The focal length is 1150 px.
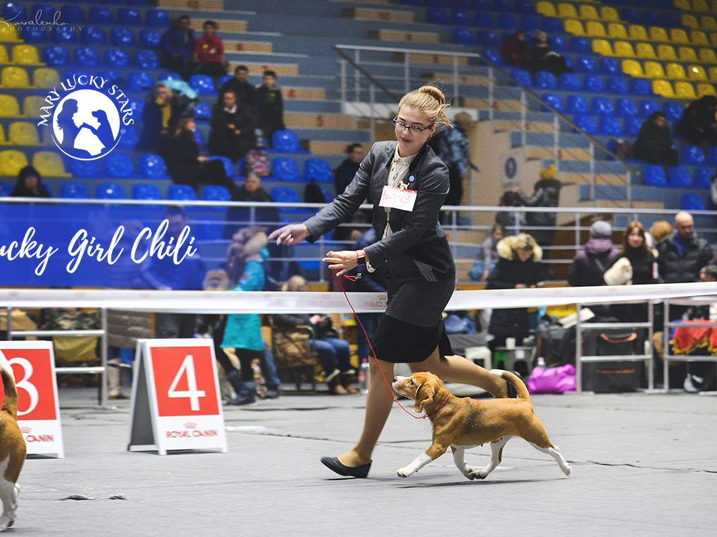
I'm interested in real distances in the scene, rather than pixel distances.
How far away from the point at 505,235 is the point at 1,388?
8.32m

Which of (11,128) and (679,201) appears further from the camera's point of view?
(679,201)

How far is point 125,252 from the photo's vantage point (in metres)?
10.9

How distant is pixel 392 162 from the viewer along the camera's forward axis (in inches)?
201

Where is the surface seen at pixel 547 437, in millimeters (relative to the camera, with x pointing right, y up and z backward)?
(822, -739, -5015)

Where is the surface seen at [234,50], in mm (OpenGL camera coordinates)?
(-1883, 3320, -17478)

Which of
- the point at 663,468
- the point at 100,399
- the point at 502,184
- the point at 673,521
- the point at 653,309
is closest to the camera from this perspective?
the point at 673,521

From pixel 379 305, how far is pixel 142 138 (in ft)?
28.1

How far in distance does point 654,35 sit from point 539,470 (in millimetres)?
18389

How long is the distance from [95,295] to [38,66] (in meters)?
8.23

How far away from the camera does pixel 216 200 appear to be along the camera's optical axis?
14.4 m

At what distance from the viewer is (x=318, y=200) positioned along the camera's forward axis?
47.7 feet

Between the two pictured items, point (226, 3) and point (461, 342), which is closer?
point (461, 342)

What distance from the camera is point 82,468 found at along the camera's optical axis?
5686 mm

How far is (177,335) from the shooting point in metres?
10.3

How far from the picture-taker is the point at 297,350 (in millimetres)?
11298

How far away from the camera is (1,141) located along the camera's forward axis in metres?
14.4

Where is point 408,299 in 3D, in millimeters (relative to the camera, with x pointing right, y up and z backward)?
(218, -135, -4988)

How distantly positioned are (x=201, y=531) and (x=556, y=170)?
45.0ft

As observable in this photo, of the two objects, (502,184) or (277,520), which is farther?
(502,184)

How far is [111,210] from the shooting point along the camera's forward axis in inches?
433

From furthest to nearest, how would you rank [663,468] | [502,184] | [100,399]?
[502,184]
[100,399]
[663,468]

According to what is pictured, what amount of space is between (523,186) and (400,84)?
262 cm
